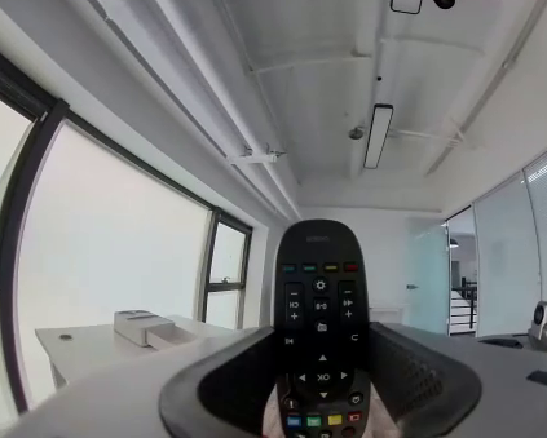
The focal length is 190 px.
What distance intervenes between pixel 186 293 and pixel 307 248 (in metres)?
2.092

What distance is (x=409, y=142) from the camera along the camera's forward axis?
103.61 inches

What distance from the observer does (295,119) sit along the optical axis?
8.884ft

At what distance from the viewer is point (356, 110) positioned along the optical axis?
221.6 cm

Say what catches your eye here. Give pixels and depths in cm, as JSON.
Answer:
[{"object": "black remote control", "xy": [320, 336], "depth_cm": 9.3}]

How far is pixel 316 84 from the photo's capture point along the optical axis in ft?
6.920

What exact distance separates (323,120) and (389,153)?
4.556 feet

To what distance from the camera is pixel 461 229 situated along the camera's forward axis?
8.275 ft

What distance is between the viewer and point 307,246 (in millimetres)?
106

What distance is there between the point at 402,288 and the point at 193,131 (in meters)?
3.674

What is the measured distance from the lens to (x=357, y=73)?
1.723 meters

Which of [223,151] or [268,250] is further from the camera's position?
[268,250]

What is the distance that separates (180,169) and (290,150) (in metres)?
2.297

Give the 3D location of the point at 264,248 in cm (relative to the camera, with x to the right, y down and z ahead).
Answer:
(-13.9, 43.5, 288.0)

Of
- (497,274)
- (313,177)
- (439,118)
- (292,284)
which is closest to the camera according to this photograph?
(292,284)

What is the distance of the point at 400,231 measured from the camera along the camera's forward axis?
10.187 ft

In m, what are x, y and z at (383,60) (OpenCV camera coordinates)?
(1.083, -1.783, 1.590)

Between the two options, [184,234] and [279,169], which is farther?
[279,169]
